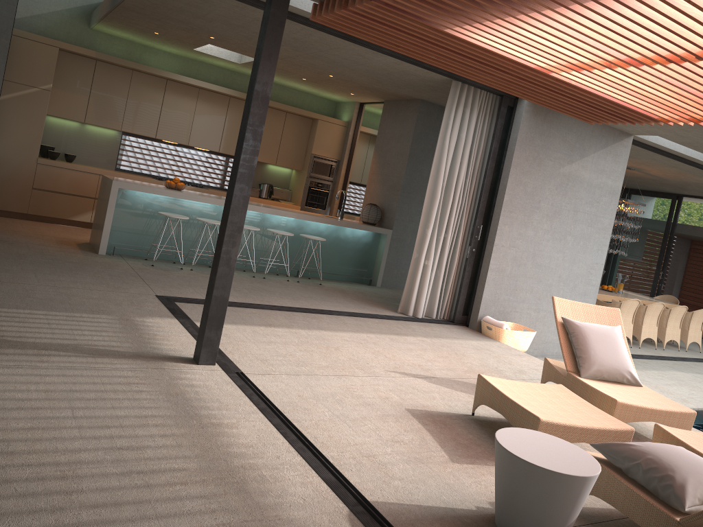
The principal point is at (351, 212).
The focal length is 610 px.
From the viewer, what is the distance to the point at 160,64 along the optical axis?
9.81m

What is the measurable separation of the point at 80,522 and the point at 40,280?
375 cm

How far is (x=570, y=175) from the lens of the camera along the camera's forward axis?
26.3ft

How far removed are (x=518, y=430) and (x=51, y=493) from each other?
207 cm

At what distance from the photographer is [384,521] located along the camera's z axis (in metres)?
2.61

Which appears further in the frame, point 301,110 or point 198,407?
point 301,110

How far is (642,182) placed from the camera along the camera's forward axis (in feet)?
46.5

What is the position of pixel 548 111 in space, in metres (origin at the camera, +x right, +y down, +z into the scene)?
(2.47, -1.27, 7.63)

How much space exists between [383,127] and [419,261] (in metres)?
3.28

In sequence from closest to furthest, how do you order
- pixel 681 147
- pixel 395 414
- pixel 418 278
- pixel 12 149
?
pixel 395 414
pixel 418 278
pixel 12 149
pixel 681 147

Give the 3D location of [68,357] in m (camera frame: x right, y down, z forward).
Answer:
(-1.73, 0.89, 3.71)

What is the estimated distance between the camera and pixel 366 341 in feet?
19.0

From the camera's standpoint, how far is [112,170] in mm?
9494

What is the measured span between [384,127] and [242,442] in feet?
24.5

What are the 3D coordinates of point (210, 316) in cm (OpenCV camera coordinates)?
(-94, 70, 406)

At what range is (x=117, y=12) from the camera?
763cm

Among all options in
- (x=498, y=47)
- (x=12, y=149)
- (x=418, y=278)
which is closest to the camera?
(x=498, y=47)

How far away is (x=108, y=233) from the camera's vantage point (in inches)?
285

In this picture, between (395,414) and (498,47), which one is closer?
(395,414)

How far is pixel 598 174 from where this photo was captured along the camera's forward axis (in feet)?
27.2

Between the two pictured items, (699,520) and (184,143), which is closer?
(699,520)

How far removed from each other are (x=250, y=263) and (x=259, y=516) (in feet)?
19.4

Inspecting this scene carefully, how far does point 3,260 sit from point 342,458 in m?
4.38
